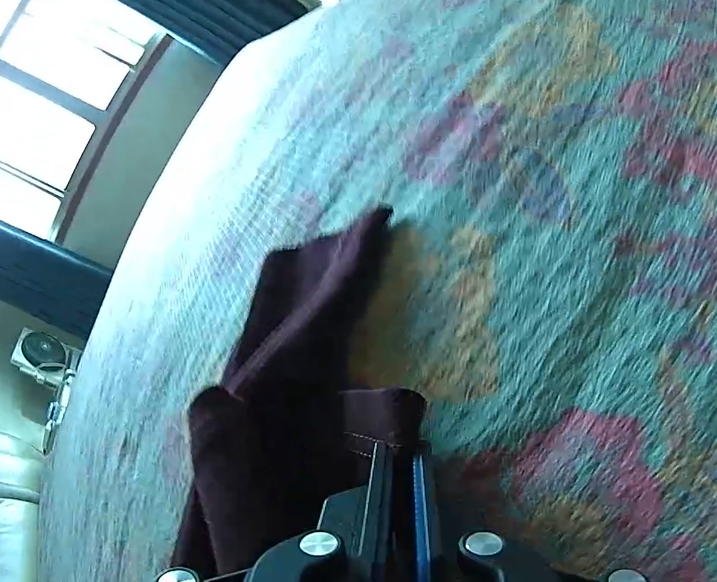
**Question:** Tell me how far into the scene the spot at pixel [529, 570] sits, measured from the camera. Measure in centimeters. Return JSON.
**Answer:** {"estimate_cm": 6.3}

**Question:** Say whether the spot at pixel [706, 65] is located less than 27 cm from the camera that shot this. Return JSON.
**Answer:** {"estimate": true}

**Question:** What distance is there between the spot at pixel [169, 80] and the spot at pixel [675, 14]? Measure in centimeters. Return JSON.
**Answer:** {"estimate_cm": 332.0}

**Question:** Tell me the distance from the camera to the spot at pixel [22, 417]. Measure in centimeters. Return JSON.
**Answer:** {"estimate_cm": 219.9}

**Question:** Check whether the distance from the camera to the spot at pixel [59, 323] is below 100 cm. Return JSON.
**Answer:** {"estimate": false}

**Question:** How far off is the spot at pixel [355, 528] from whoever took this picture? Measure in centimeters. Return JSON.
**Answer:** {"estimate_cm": 8.2}

